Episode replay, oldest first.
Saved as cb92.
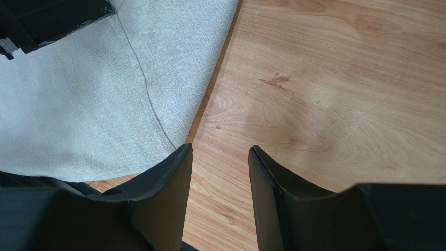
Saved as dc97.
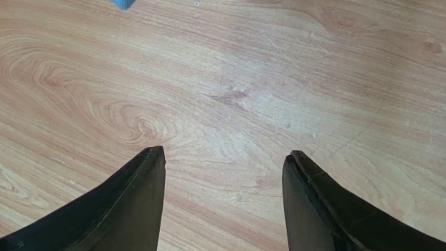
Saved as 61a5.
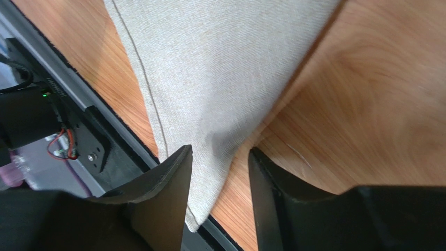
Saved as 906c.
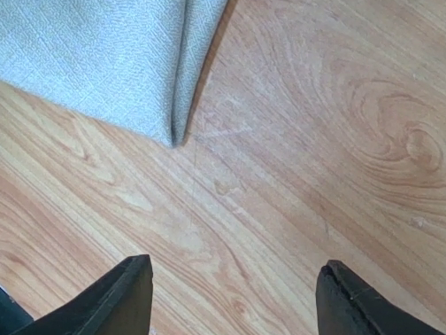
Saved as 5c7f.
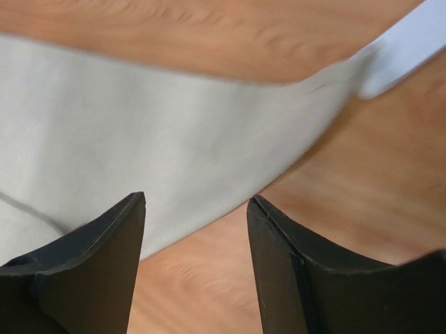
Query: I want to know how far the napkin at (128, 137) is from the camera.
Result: 12 in
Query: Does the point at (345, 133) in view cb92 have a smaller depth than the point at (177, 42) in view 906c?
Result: yes
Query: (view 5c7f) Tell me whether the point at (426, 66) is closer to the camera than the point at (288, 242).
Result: no
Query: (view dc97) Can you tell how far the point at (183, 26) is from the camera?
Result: 11 in
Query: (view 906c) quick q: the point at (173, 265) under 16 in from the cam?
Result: yes
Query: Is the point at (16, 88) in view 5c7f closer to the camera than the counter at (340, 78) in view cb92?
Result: no
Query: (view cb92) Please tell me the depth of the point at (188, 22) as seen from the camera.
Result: 8 in
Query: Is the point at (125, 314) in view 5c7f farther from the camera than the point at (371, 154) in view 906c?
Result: no
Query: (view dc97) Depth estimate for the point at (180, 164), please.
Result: 12 in
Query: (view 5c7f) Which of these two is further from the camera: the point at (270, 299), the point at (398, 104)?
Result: the point at (398, 104)
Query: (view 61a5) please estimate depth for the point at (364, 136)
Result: 4 in
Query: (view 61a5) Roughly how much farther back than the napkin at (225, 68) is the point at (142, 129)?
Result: 3 in
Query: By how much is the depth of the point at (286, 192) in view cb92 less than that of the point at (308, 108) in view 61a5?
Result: 2 in
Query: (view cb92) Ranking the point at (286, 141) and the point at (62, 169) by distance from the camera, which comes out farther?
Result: the point at (62, 169)
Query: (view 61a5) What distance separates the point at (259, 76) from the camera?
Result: 5 in
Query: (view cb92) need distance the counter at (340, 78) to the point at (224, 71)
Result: 4 in
